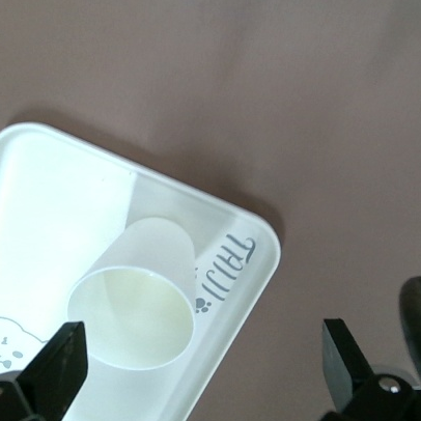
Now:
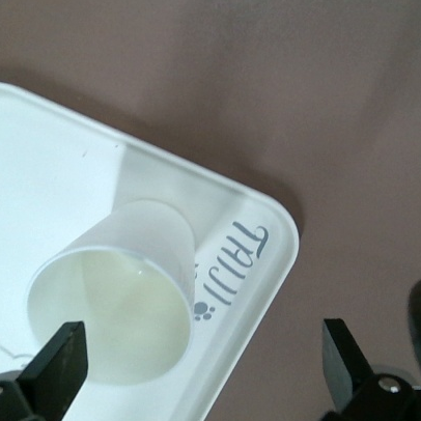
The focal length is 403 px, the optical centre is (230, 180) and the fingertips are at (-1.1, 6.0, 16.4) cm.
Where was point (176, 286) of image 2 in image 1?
[179, 291]
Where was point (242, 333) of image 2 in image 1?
[234, 323]
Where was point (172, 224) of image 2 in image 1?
[177, 239]
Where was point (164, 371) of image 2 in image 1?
[172, 357]
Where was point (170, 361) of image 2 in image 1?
[176, 349]
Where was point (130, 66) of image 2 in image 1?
[141, 108]
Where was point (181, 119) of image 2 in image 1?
[184, 151]
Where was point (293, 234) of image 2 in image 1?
[276, 245]
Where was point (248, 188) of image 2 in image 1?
[238, 208]
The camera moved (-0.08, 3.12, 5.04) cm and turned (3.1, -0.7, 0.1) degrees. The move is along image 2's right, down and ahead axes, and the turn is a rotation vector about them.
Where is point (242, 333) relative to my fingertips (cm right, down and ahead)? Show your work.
Same point in image 1: (234, 323)
Lens distortion: small
With the camera's turn undone = (234, 323) rotated by (-3.1, 0.7, -0.1) degrees = (239, 348)
Parallax in y = 348 − 333 = 15 px
Pixels from centre = 348 − 180 = 168 px
Depth = (focal length × move down − pixels from centre × move ahead) ÷ parallax = (403 × 3.12 − 168 × 5.04) ÷ 15 = (1257.36 − 846.72) ÷ 15 = 410.64 ÷ 15 = 27.4 cm
Right of the camera = (x − centre x) × depth ÷ focal length = (242 − 230) × 27.4 ÷ 403 = 0.8 cm
Down from the camera = (y − centre y) × depth ÷ focal length = (333 − 180) × 27.4 ÷ 403 = 10.4 cm
From the fingertips = (right, down, depth) − fingertips = (0.8, 10.4, 27.4) − (-1.1, 6.0, 16.4) = (1.9, 4.4, 11.0) cm
Would closing now pinch that exact spot? no
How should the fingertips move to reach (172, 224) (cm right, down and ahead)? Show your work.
Same point in image 1: (177, 239)
Lens distortion: small
With the camera's turn undone = (177, 239) rotated by (-3.1, 0.7, -0.1) degrees = (182, 261)
Parallax in y = 261 − 224 = 37 px
Pixels from centre = 261 − 180 = 81 px
Depth = (focal length × move down − pixels from centre × move ahead) ÷ parallax = (403 × 3.12 − 81 × 5.04) ÷ 37 = (1257.36 − 408.24) ÷ 37 = 849.12 ÷ 37 = 22.9 cm
Right of the camera = (x − centre x) × depth ÷ focal length = (172 − 230) × 22.9 ÷ 403 = -3.3 cm
Down from the camera = (y − centre y) × depth ÷ focal length = (224 − 180) × 22.9 ÷ 403 = 2.5 cm
From the fingertips = (right, down, depth) − fingertips = (-3.3, 2.5, 22.9) − (-1.1, 6.0, 16.4) = (-2.2, -3.5, 6.5) cm
Would closing now pinch that exact spot? no
